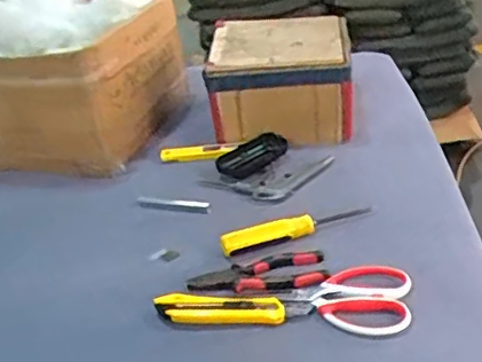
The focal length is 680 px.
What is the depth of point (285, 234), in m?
0.82
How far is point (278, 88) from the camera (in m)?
1.00
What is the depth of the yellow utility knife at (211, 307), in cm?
72.1
